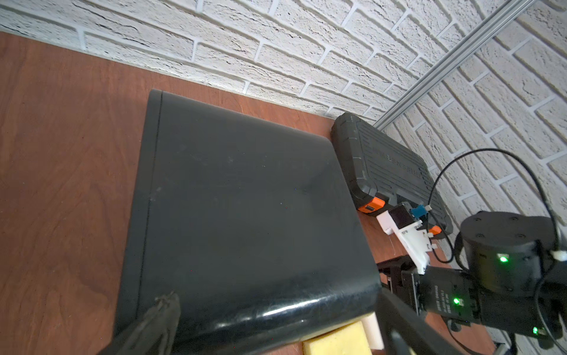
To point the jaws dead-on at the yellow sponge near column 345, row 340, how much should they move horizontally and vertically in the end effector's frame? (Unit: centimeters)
Move 10.3 centimeters to the right and 25.3 centimeters down.

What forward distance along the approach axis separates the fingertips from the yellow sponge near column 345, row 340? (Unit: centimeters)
10.8 centimeters ahead.

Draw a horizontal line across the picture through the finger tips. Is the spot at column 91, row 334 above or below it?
The spot at column 91, row 334 appears below the finger tips in the picture.

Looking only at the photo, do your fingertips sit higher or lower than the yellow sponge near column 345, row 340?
In the photo, the fingertips appear higher than the yellow sponge near column 345, row 340.

